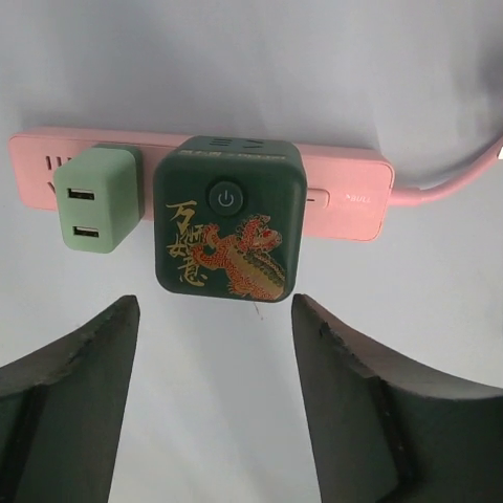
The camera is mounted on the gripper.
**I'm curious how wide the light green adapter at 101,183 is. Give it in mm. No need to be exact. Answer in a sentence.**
My estimate is 44 millimetres.

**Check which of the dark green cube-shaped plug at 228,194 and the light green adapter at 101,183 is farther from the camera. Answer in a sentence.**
The farther one is the light green adapter.

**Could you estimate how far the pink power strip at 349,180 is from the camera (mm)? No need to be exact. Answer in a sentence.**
I'd estimate 211 millimetres.

